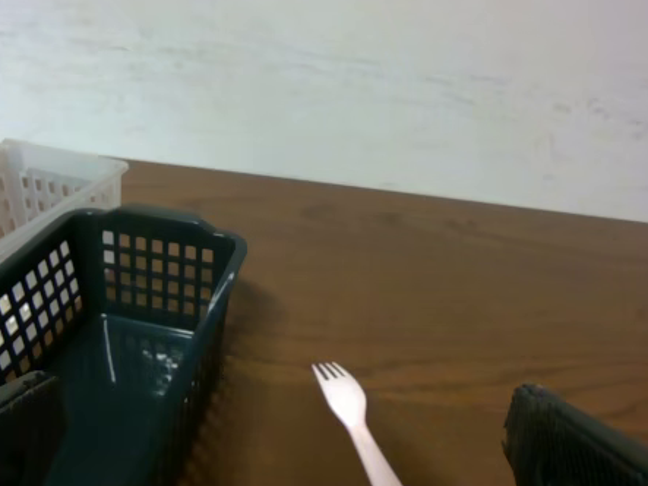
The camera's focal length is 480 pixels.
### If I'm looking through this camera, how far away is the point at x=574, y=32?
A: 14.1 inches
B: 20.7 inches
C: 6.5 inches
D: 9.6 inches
B

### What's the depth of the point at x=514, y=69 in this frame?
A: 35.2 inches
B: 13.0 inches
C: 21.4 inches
C

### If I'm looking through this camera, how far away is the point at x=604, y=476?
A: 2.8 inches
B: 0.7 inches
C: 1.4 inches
A

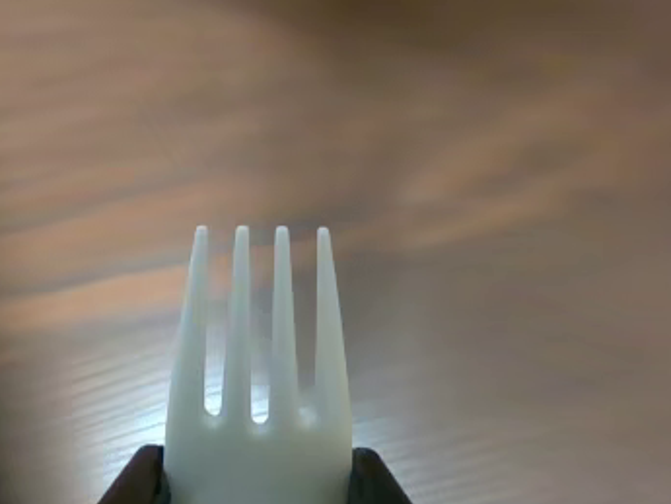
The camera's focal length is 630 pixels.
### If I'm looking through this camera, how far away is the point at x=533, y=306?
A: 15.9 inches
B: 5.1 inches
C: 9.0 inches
C

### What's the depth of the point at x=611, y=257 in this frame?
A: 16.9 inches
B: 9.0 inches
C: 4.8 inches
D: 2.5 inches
B

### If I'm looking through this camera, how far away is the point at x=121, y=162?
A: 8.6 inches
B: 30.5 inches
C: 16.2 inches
A

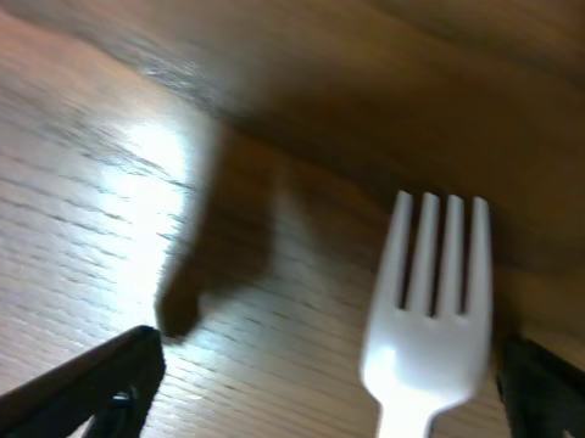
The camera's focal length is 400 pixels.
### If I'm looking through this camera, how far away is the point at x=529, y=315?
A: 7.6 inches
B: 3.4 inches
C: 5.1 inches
B

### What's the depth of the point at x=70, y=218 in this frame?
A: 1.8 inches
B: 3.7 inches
B

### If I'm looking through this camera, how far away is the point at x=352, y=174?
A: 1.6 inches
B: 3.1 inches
B

